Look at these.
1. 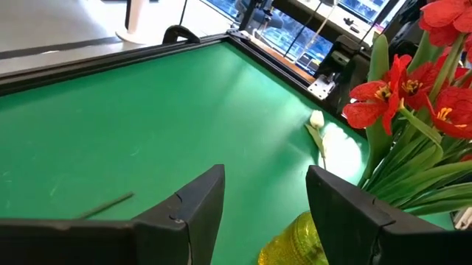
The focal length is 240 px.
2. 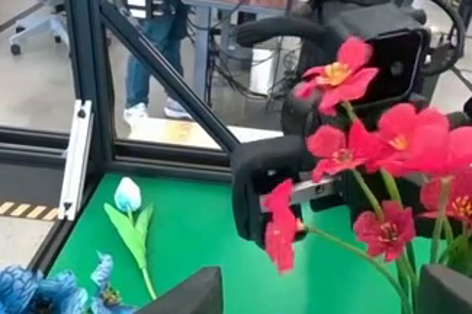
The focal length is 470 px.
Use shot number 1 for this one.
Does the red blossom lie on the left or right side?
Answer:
right
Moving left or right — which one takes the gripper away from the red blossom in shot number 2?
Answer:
left
